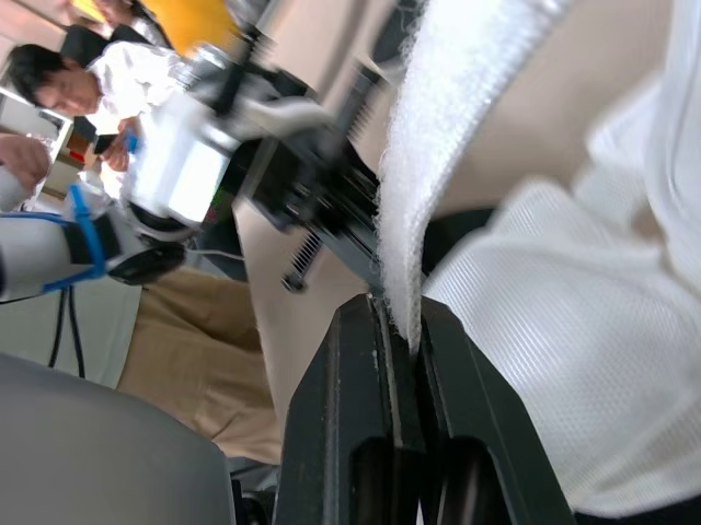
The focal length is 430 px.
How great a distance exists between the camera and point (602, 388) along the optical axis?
0.437 feet

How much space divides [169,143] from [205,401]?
0.690 m

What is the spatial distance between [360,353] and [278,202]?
142 mm

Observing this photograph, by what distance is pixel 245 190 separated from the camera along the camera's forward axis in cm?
19.6

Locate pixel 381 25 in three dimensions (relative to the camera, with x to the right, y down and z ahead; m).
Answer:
(0.023, -0.190, 0.336)

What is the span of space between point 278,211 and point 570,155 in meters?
0.130

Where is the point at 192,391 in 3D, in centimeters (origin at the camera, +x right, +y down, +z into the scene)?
(-27.6, 21.8, 73.5)

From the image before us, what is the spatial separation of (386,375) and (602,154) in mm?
155

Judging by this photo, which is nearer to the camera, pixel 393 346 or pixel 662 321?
pixel 393 346

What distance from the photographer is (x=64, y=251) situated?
32.3 centimetres

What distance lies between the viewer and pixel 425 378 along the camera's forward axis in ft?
0.210

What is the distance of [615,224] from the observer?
6.13 inches

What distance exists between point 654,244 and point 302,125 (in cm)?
14.7

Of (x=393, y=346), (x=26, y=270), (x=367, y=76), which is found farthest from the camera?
(x=26, y=270)

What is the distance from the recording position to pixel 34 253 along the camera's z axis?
309mm

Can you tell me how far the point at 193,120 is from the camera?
0.467 feet

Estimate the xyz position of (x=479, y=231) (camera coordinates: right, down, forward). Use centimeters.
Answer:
(5.7, -1.5, 19.2)

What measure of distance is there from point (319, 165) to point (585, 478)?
15.3 cm

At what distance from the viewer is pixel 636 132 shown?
0.533 feet

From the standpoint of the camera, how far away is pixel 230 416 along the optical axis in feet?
2.503

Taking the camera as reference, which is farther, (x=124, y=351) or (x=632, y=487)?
(x=124, y=351)

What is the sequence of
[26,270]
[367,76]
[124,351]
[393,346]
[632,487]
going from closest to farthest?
[393,346], [632,487], [367,76], [26,270], [124,351]

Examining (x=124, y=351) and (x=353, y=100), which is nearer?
(x=353, y=100)
